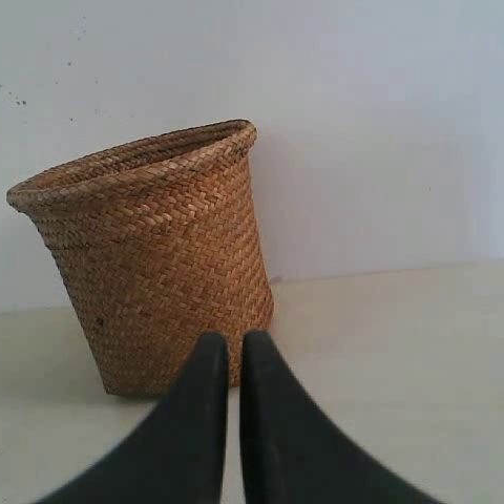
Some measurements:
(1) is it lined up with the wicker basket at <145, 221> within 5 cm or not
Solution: no
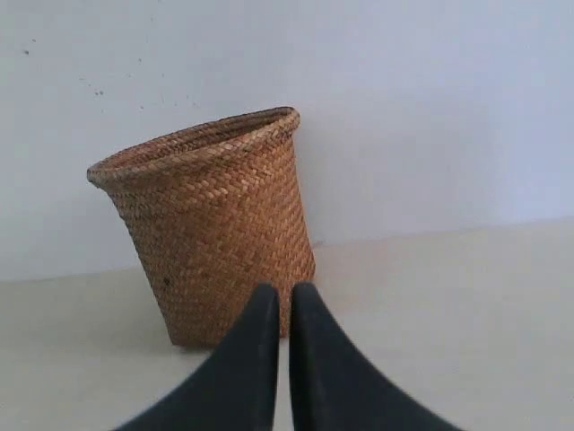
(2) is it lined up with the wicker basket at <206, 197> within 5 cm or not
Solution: no
